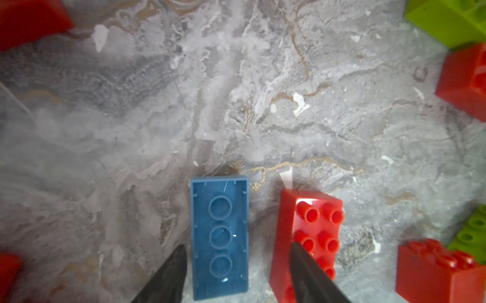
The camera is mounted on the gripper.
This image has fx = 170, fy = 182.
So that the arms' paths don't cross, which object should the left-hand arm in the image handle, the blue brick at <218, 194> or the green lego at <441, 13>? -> the blue brick
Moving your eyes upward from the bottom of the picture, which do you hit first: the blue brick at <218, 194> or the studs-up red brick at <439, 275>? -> the studs-up red brick
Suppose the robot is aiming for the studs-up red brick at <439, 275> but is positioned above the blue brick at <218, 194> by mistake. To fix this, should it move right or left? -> right
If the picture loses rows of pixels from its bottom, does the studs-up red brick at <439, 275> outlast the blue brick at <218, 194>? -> no
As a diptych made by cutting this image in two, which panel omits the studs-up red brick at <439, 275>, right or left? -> left
